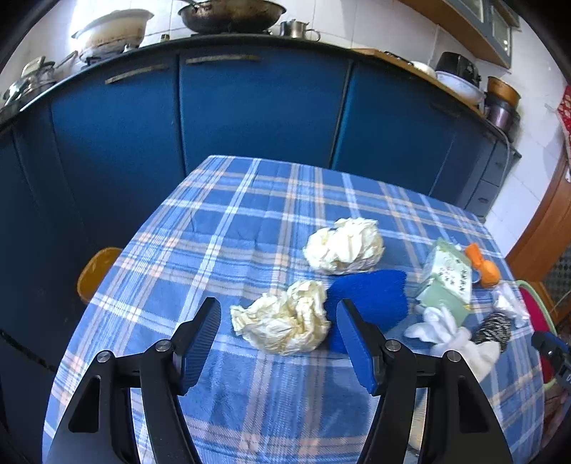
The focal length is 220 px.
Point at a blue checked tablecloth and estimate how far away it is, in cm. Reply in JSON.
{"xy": [250, 228], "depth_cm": 23.1}
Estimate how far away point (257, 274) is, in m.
0.19
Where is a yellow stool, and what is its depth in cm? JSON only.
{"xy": [96, 271], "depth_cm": 55.1}
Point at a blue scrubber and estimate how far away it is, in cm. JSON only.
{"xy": [371, 296], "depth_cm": 14.9}
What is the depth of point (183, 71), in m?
0.31
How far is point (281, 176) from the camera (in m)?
0.32
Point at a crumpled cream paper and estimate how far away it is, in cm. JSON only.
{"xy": [286, 327], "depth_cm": 11.4}
